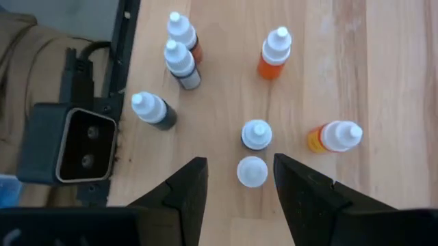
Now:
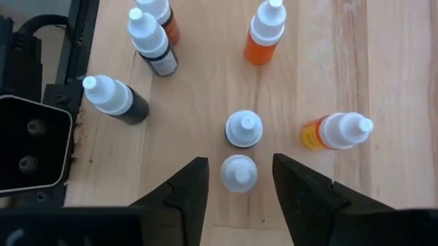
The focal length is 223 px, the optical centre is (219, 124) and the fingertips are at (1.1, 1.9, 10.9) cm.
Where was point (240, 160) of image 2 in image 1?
[253, 161]
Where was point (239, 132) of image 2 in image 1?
[252, 137]
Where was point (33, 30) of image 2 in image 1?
[87, 55]
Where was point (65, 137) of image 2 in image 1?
[110, 140]
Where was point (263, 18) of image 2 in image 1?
[272, 44]
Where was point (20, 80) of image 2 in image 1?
[80, 95]
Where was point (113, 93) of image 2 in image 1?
[153, 106]
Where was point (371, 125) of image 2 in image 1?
[361, 132]
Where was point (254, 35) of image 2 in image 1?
[266, 57]
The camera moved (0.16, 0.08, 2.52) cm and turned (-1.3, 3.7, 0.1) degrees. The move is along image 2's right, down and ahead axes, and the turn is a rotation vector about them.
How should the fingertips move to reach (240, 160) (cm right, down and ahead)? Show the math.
In image 1: (253, 161)
Lens distortion: small
Corrected for the turn = (253, 161) rotated by (1.3, -3.7, -0.1) degrees = (238, 156)
Shift in y = 156 - 160 = -4 px, too small to triangulate
Depth by eye: about 11.0 cm
Right of the camera = (x - centre x) * depth / focal length = (240 - 219) * 11.0 / 223 = 1.0 cm
Down from the camera = (y - centre y) * depth / focal length = (160 - 124) * 11.0 / 223 = 1.8 cm
From the fingertips = (right, down, depth) - fingertips = (1.0, 1.8, 11.0) - (1.1, 1.9, 10.9) = (-0.1, -0.1, 0.1) cm
Between the fingers? yes
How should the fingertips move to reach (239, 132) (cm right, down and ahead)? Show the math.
In image 1: (252, 137)
Lens distortion: small
Corrected for the turn = (252, 137) rotated by (1.3, -3.7, -0.1) degrees = (237, 132)
Shift in x = 237 - 239 = -2 px, too small to triangulate
Depth by eye: about 9.7 cm
Right of the camera = (x - centre x) * depth / focal length = (239 - 219) * 9.7 / 223 = 0.9 cm
Down from the camera = (y - centre y) * depth / focal length = (132 - 124) * 9.7 / 223 = 0.3 cm
From the fingertips = (right, down, depth) - fingertips = (0.9, 0.3, 9.7) - (1.1, 1.9, 10.9) = (-0.2, -1.6, -1.2) cm
Between the fingers? no
